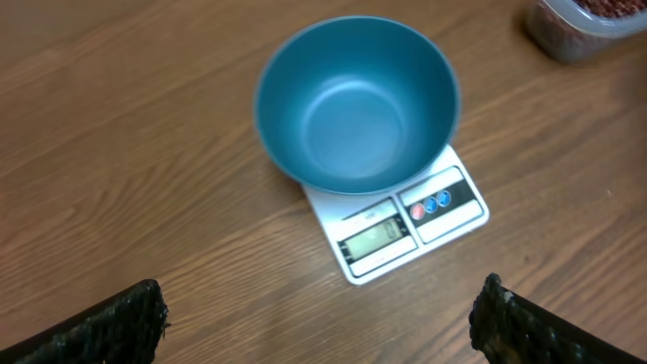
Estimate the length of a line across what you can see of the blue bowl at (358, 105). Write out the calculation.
True size ≈ 16.8 cm
Edge pixels: (255, 105), (459, 105)
Apparent size = 459 − 255 = 204 px
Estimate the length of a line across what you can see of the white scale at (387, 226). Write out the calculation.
True size ≈ 15.3 cm
Edge pixels: (328, 238), (466, 171)
Apparent size = √((466 − 328)² + (238 − 171)²) = 153 px
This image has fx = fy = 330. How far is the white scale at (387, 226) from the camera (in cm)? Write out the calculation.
Depth = focal length × true size / apparent size = 330 × 15.3 / 153 = 33.0 cm
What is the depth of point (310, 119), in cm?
34.4
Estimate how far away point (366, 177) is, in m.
0.323
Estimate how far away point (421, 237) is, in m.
0.315
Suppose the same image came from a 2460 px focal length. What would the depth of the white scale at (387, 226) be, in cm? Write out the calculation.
Depth = focal length × true size / apparent size = 2460 × 15.3 / 153 = 246.0 cm
